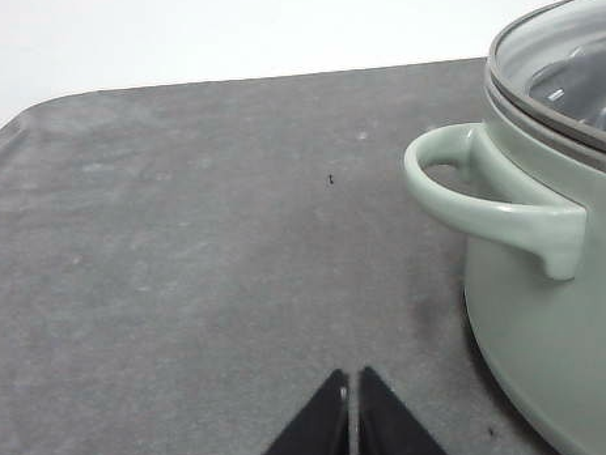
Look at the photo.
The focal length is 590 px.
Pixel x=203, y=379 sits 30.5 cm from the camera.
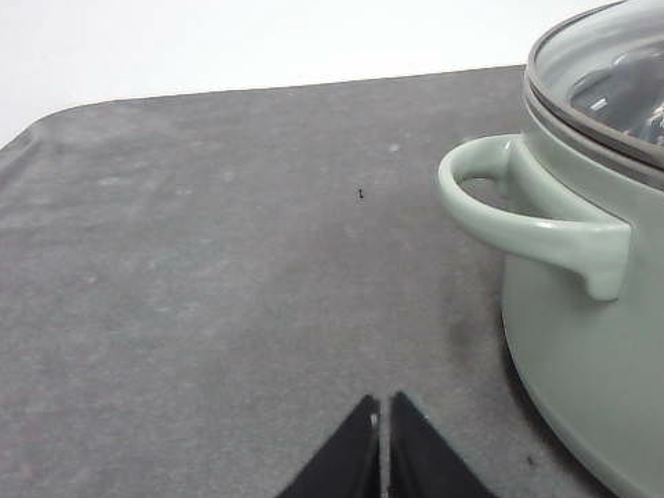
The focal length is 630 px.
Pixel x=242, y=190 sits 50.9 cm from the camera.
